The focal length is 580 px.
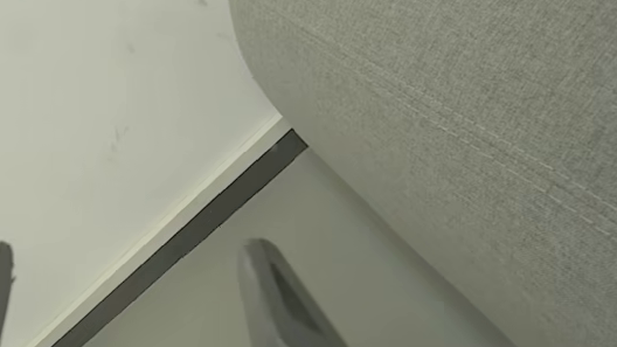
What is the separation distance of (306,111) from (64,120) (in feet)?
1.15

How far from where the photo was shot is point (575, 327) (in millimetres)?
238

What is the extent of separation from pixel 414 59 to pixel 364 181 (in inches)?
4.56

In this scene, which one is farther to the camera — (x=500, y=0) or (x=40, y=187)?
(x=40, y=187)

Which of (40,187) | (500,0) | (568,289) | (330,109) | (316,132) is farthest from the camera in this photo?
(40,187)

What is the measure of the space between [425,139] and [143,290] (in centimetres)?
61.3

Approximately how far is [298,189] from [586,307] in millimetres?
543

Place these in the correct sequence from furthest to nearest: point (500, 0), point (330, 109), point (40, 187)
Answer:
point (40, 187) → point (330, 109) → point (500, 0)

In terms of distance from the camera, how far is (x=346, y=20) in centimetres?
33.4

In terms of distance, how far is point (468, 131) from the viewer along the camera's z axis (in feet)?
0.86

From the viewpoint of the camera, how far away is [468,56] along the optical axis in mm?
265

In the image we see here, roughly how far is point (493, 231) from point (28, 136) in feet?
1.77

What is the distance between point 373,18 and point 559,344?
174mm

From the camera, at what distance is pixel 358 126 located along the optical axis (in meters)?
0.34

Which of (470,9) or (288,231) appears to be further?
(288,231)

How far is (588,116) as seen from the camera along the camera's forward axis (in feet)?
0.72

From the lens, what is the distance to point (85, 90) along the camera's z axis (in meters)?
0.62

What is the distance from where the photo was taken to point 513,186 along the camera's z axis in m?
0.24

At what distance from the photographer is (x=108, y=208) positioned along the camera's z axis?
2.310 feet

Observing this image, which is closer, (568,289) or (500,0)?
(568,289)

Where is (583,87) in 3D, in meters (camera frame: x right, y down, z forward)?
(0.090, -0.028, 0.224)

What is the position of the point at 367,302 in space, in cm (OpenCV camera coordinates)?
(6.0, 13.4, 61.4)

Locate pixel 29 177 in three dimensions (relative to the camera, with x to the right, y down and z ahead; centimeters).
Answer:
(-33.5, -0.1, 63.9)
